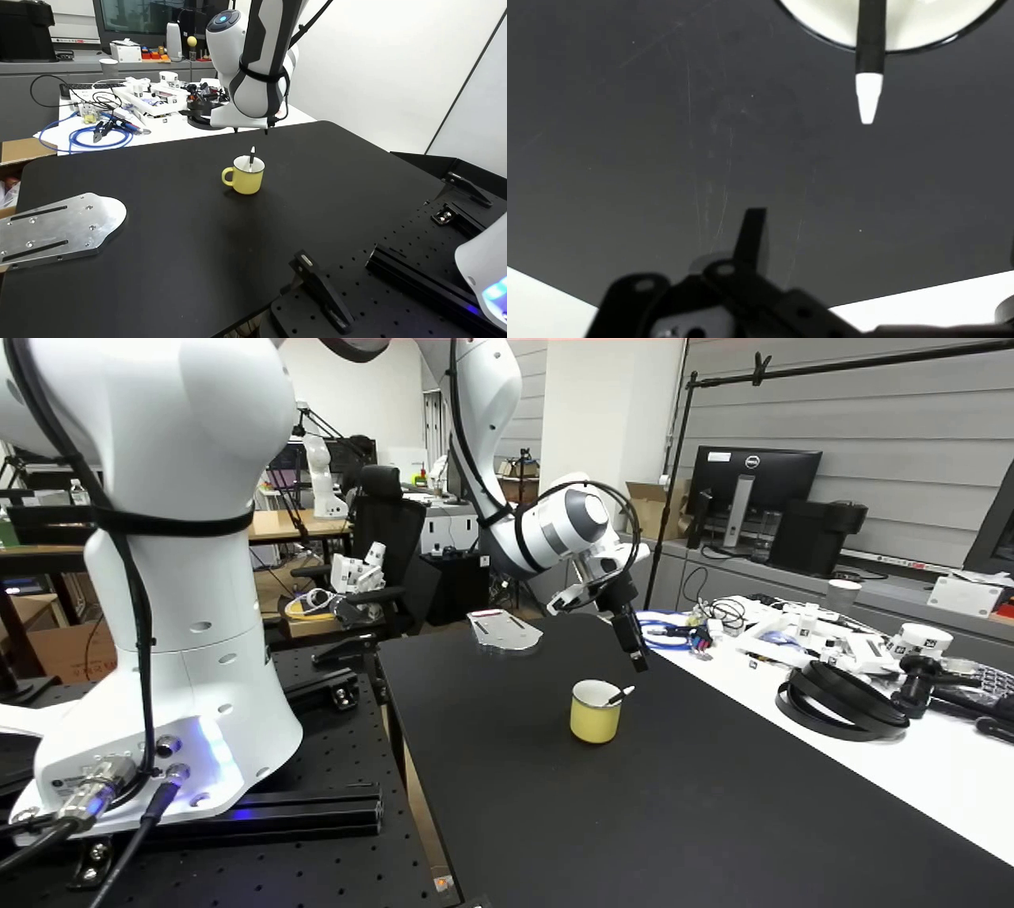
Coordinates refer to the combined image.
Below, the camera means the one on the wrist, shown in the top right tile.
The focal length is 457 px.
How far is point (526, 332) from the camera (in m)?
1.20
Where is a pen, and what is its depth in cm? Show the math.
Position in the image: (872, 26)
Endpoints: (856, 34), (886, 35)
Span in pixels = √((886 − 856)² + (35 − 34)²) = 30 px
Real span ≈ 1.1 cm
Depth = focal length × real span ÷ span in pixels = 457 × 1.1 ÷ 30 = 16.8 cm
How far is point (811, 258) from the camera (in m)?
0.52
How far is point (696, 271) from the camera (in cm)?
55.5
